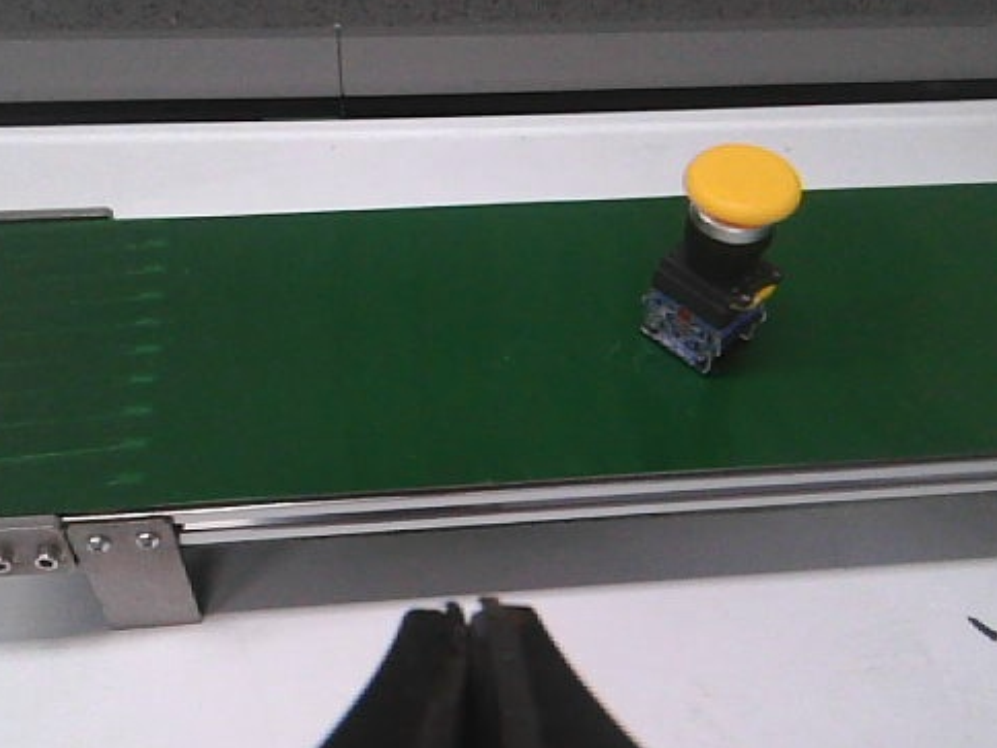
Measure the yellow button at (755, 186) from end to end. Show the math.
Actual size ~ 3.6 cm
Edge pixels: (684, 186), (800, 186)
Size in pixels = 800 - 684 = 116 px
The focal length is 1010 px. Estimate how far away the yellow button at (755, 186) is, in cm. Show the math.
Depth = focal length * actual size / size in pixels = 1010 * 3.6 / 116 = 31.3 cm
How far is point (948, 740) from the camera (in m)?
0.365
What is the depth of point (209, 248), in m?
0.412
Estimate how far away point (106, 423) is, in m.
0.354
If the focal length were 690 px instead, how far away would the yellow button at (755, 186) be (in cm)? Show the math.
Depth = focal length * actual size / size in pixels = 690 * 3.6 / 116 = 21.4 cm
